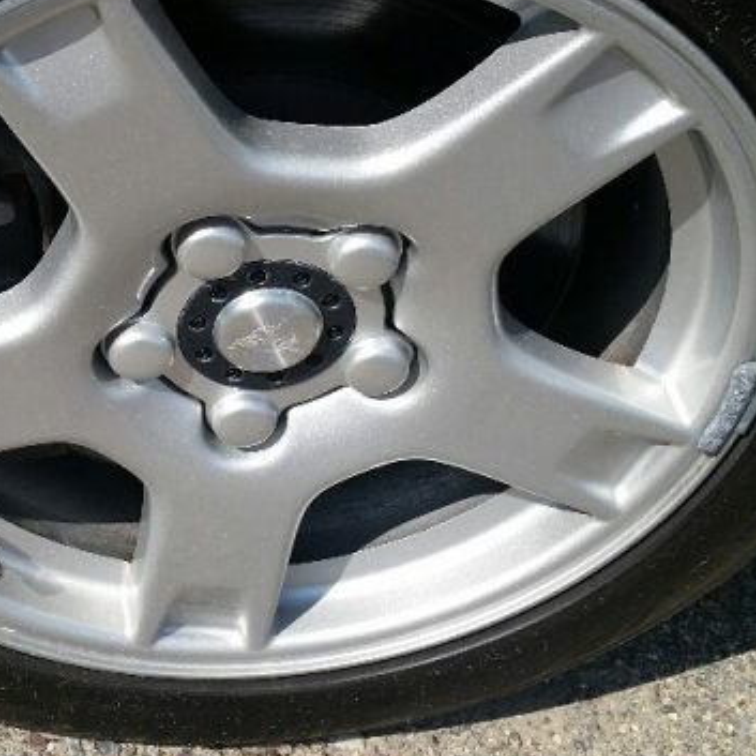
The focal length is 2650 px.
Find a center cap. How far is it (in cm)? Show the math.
Pixel: (268, 330)
Endpoints: (213, 339), (324, 320)
Size in the image = √((324 − 213)² + (339 − 320)²) = 113 px
Real size ≈ 5.4 cm
Depth = focal length × real size / size in the image = 2650 × 5.4 / 113 = 126.6 cm
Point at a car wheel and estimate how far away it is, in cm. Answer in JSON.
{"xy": [266, 210], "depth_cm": 121.3}
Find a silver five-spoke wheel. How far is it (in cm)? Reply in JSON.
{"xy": [273, 320], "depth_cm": 125.5}
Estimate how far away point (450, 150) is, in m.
1.192
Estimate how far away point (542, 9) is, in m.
1.168
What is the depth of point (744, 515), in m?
1.337
